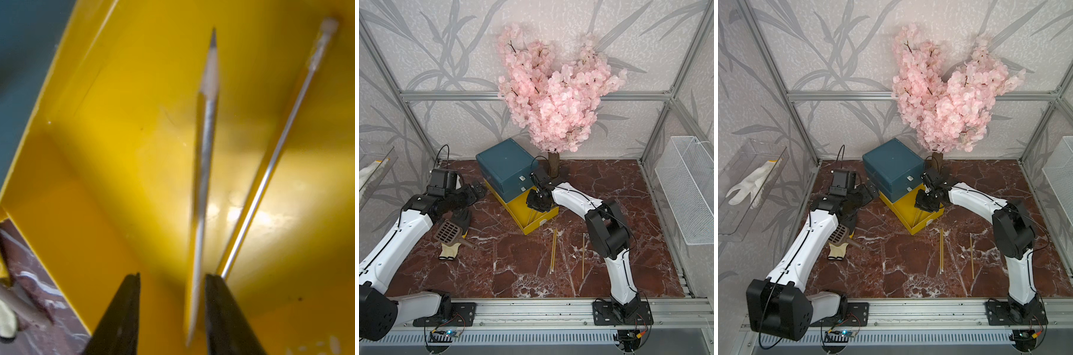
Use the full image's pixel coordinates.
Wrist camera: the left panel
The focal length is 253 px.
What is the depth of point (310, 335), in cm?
11.6
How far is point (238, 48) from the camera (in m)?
0.122
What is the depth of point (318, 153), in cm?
11.9
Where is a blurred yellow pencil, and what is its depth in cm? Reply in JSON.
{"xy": [206, 148], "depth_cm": 14.2}
